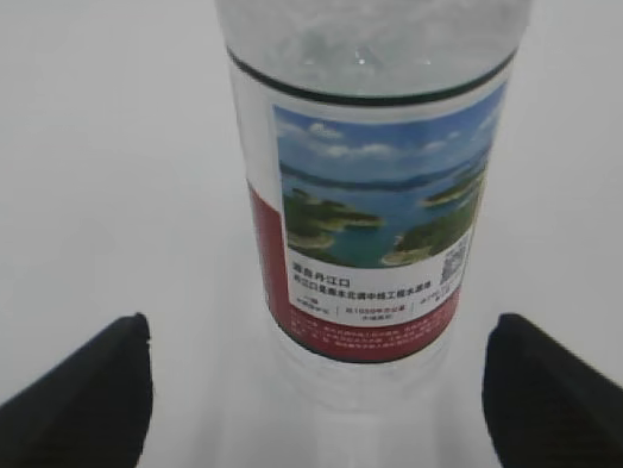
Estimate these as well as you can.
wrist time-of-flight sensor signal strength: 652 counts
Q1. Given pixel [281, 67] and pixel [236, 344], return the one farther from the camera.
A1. Pixel [236, 344]

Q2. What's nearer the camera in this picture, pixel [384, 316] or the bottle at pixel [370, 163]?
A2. The bottle at pixel [370, 163]

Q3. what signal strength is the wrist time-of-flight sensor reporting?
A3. it's reporting 652 counts.

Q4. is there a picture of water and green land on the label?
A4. yes, the label shows blue water with green land around it.

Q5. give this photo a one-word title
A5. bottle

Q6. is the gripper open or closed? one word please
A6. open

